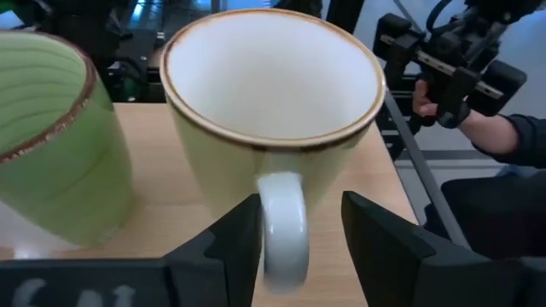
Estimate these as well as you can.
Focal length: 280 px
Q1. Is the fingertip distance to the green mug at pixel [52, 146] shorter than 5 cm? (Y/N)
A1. N.

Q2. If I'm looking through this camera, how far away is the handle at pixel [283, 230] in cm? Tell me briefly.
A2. Around 9.1 cm.

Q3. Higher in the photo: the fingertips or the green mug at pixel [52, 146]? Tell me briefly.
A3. The green mug at pixel [52, 146] is higher in the photo.

